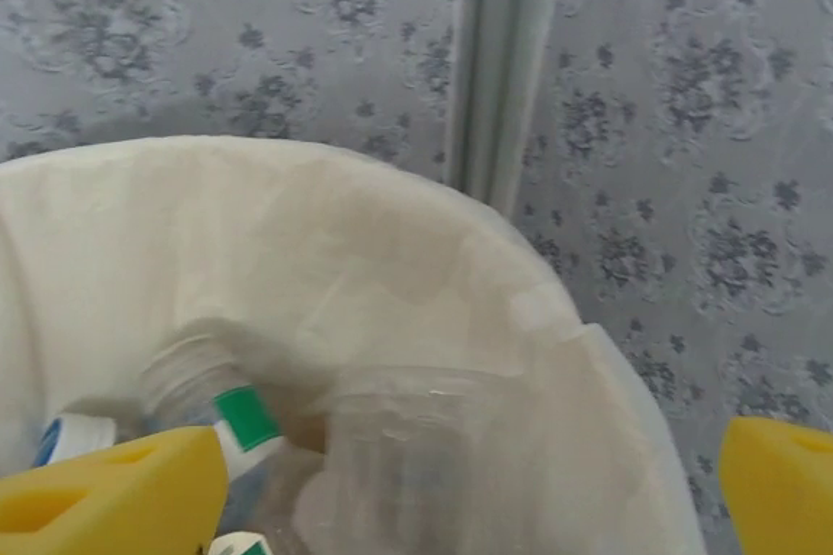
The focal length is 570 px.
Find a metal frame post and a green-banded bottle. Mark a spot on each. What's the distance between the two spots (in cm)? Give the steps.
Metal frame post: at (499, 32), depth ≈ 33.2 cm
Green-banded bottle: at (218, 409), depth ≈ 23.2 cm
Gap across the image ≈ 22.6 cm
Depth gap = 33.2 - 23.2 = 10.0 cm
Total distance = √(gap across the image² + depth gap²) = √(22.6² + 10.0²) = 24.7 cm
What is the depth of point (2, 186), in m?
0.180
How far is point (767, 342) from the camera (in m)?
0.274
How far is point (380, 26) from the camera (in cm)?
31.6
